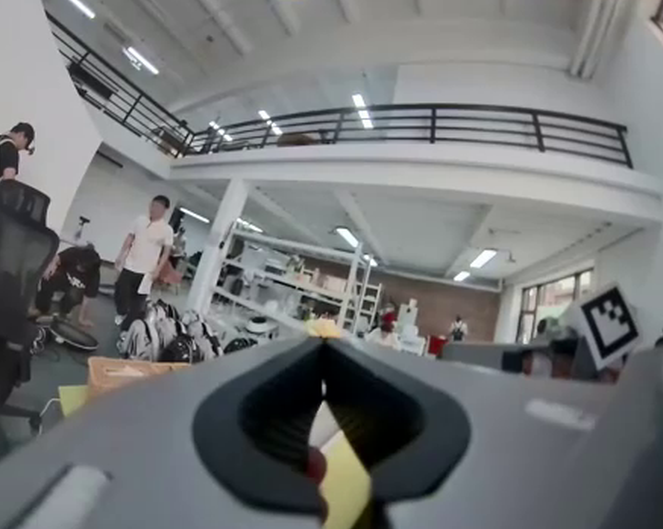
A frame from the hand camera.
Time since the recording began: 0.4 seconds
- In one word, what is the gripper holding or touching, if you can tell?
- Unclear
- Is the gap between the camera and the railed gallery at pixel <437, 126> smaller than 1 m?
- no
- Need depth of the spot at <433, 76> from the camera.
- 2.79 m
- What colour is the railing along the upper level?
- The railing along the upper level is black.
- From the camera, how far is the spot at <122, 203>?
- 3.97 m
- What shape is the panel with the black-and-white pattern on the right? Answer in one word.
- Square
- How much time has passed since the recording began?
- 0.4 seconds have passed since the recording began.
